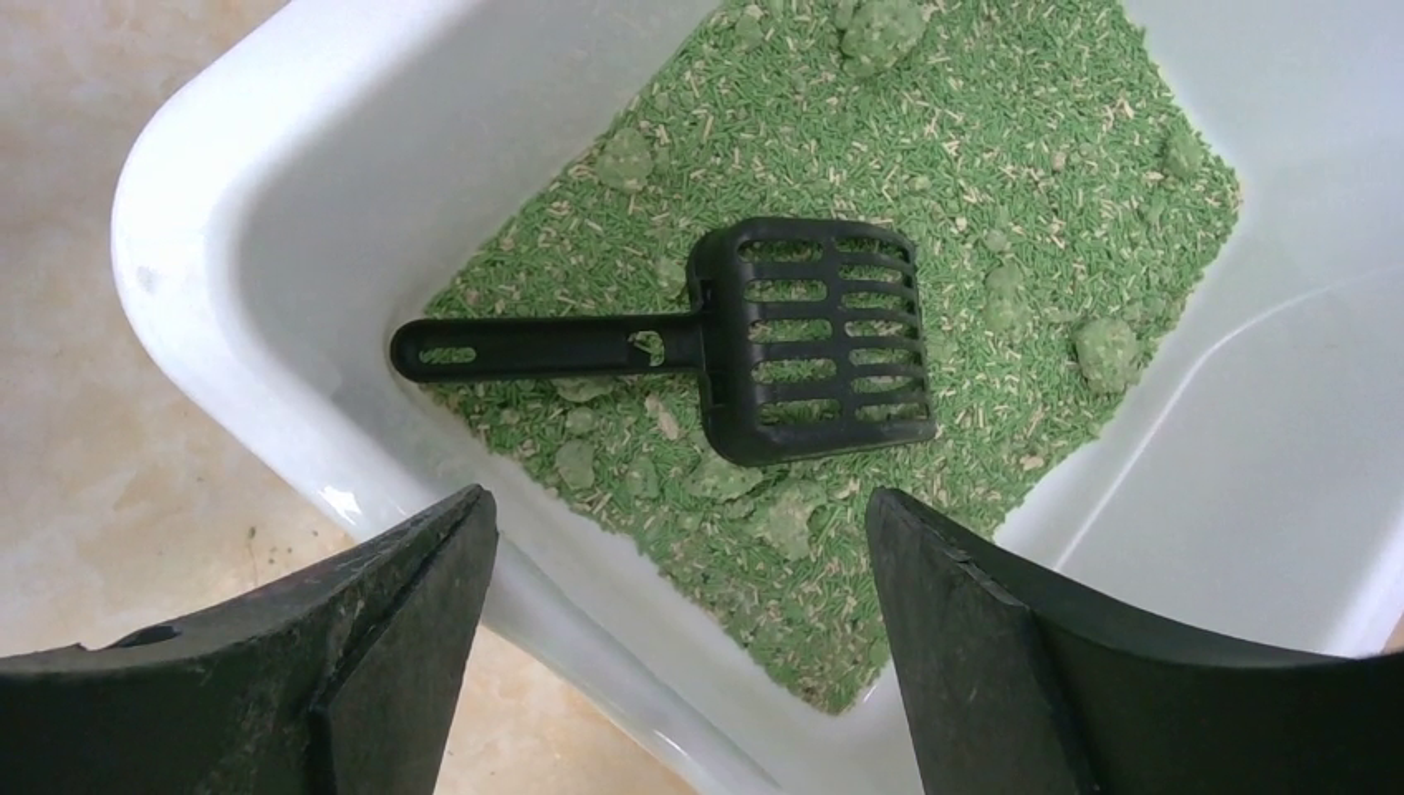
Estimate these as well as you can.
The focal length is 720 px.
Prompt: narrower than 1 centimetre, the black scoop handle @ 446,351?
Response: no

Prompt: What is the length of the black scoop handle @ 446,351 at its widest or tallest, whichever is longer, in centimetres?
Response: 11.3 centimetres

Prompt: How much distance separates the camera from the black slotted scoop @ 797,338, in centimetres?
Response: 28.3 centimetres

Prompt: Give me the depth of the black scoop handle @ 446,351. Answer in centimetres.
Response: 25.6 centimetres

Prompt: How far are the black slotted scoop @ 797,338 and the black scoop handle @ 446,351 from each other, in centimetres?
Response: 13.2 centimetres

